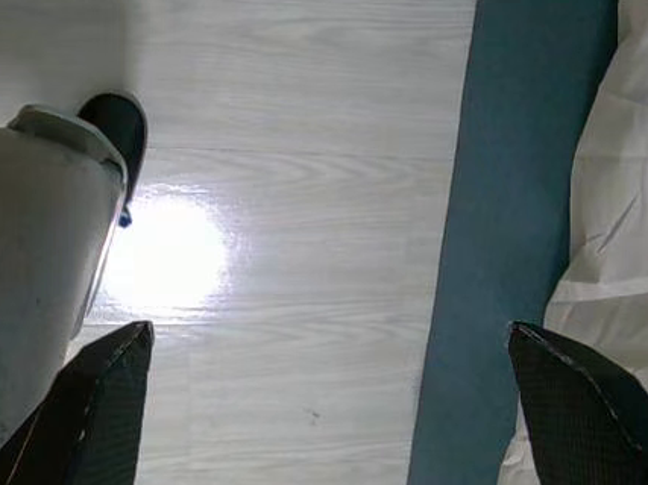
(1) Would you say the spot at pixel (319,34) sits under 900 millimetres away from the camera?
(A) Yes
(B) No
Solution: (A)
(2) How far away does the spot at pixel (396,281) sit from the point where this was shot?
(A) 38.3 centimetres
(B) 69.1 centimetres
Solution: (B)
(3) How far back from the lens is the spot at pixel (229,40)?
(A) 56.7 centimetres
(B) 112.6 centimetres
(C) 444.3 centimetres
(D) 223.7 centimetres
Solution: (A)
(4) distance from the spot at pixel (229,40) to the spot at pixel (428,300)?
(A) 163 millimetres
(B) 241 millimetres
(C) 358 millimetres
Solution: (C)
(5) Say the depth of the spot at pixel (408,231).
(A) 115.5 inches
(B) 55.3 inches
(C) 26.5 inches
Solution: (C)
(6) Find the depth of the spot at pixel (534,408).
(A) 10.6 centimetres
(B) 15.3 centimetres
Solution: (A)
